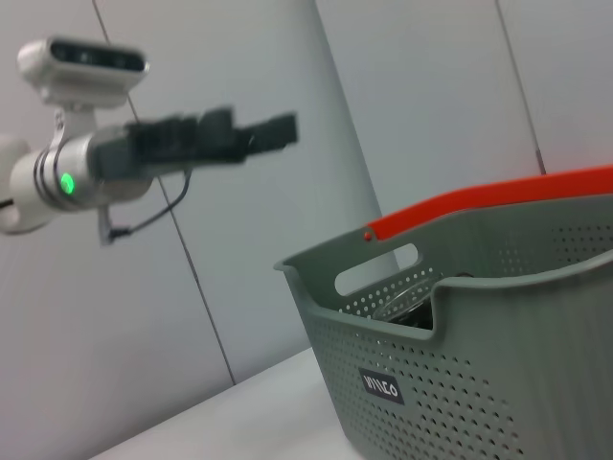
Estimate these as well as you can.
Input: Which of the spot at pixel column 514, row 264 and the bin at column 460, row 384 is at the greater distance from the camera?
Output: the spot at pixel column 514, row 264
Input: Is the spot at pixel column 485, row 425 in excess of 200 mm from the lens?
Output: yes
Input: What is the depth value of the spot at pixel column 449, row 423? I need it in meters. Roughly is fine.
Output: roughly 0.37 m
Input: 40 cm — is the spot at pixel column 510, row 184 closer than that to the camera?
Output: no
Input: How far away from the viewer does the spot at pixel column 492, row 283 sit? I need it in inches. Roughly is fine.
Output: roughly 11 in
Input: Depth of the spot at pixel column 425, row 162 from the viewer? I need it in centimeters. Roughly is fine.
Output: roughly 78 cm
